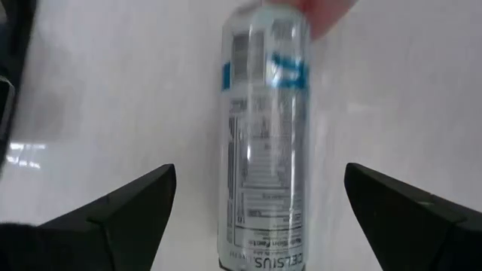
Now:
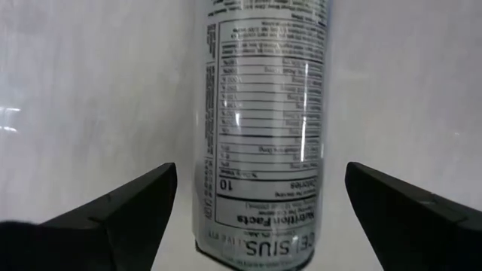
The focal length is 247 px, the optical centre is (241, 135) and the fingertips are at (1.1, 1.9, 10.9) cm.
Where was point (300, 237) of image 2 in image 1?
[291, 255]
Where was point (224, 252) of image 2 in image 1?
[240, 266]
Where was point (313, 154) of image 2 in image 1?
[298, 198]
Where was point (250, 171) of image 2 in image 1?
[257, 210]
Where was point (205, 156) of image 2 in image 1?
[228, 200]
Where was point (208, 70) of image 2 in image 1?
[230, 145]
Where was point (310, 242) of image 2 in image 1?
[299, 260]
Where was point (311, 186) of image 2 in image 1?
[297, 220]
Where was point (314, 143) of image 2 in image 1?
[299, 191]
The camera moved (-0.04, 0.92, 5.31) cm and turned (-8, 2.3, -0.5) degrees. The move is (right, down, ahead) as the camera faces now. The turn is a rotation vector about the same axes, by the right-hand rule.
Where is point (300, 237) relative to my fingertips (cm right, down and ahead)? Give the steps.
Match in image 1: (291, 255)
Lens distortion: small
Corrected for the turn = (291, 255) rotated by (8, -2.3, 0.5) degrees = (277, 215)
Shift in x = 277 - 300 = -23 px
Pixels from centre = 277 - 241 = 36 px
Depth = (focal length * move right - pixels from centre * move ahead) / shift = (247 * (-0.04) - 36 * 5.31) / (-23) = (-9.88 - 191.16) / (-23) = -201.04 / (-23) = 8.7 cm
Right of the camera = (x - centre x) * depth / focal length = (300 - 241) * 8.7 / 247 = 2.1 cm
Down from the camera = (y - centre y) * depth / focal length = (237 - 135) * 8.7 / 247 = 3.6 cm
Offset = (right, down, depth) - fingertips = (2.1, 3.6, 8.7) - (1.1, 1.9, 10.9) = (1.0, 1.7, -2.2) cm
Would the fingertips close on that exact spot? maybe
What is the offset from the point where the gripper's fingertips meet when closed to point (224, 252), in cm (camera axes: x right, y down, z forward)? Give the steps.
Match in image 1: (240, 266)
Lens distortion: small
Corrected for the turn = (240, 266) rotated by (8, -2.3, 0.5) degrees = (229, 225)
Shift in y = 225 - 252 = -27 px
Pixels from centre = 225 - 135 = 90 px
Depth = (focal length * move down - pixels from centre * move ahead) / shift = (247 * 0.92 - 90 * 5.31) / (-27) = (227.24 - 477.9) / (-27) = -250.66 / (-27) = 9.3 cm
Right of the camera = (x - centre x) * depth / focal length = (224 - 241) * 9.3 / 247 = -0.6 cm
Down from the camera = (y - centre y) * depth / focal length = (252 - 135) * 9.3 / 247 = 4.4 cm
Offset = (right, down, depth) - fingertips = (-0.6, 4.4, 9.3) - (1.1, 1.9, 10.9) = (-1.7, 2.5, -1.6) cm
Would the fingertips close on that exact spot? no
